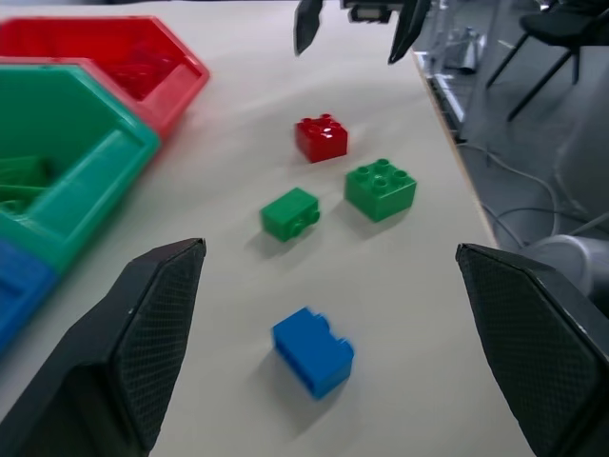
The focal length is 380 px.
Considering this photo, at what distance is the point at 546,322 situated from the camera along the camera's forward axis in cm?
6.6

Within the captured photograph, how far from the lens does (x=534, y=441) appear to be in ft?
0.221

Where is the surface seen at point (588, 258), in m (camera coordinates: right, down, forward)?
(0.246, 0.025, 0.321)

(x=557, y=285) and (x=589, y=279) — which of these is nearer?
(x=557, y=285)

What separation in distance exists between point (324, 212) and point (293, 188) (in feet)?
0.084

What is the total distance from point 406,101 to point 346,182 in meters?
0.145

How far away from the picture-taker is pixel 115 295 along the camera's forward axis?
0.216ft

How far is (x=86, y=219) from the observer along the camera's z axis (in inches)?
7.54

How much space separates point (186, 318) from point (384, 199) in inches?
6.23

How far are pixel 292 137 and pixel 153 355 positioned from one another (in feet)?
0.833

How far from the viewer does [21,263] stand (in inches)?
6.35

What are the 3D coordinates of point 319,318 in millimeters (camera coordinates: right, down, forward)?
(6, 39, 164)

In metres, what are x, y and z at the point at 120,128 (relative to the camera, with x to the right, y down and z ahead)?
(-0.116, -0.064, 0.235)

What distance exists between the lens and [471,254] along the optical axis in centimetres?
9.4

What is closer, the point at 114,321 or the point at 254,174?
the point at 114,321

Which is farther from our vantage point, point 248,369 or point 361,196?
point 361,196

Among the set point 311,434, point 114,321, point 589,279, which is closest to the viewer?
point 114,321

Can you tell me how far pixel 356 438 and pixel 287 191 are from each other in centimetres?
15.7

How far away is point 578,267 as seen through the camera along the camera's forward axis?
1.067ft

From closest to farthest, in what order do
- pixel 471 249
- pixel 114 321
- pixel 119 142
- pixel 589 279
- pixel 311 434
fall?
pixel 114 321 → pixel 471 249 → pixel 311 434 → pixel 119 142 → pixel 589 279

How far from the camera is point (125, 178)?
218mm

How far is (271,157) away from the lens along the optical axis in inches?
11.07

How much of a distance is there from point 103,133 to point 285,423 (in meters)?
0.214
